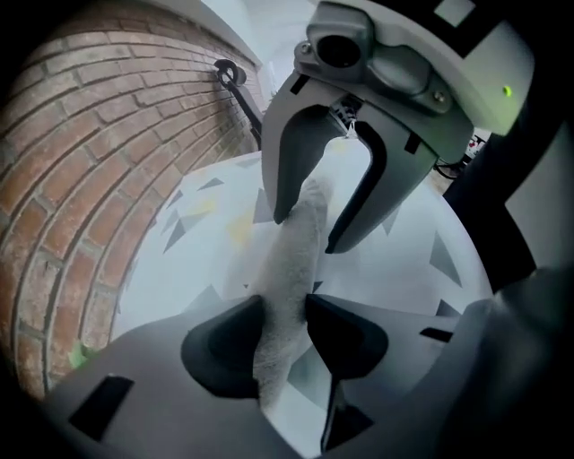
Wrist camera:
How far is the spot at column 318, row 165 from where the picture was taken in cm? Write numbers in words.
=> Twenty-five centimetres
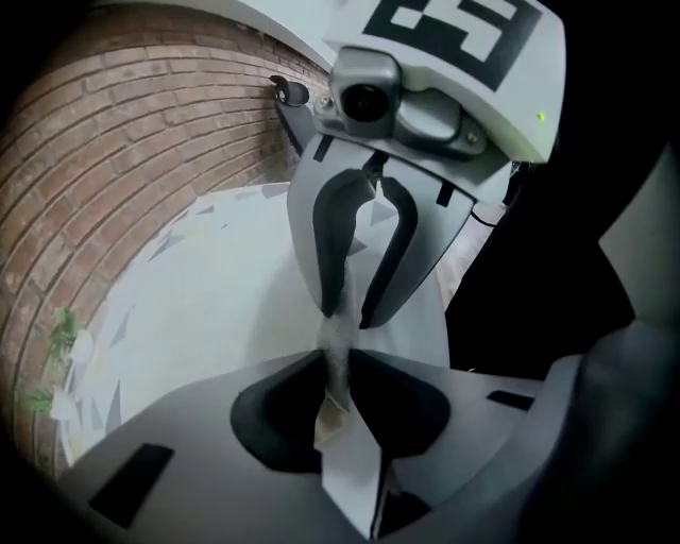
How far is the spot at column 268, row 300 from where the picture was taken in cm? Write numbers in words.
=> Fourteen centimetres
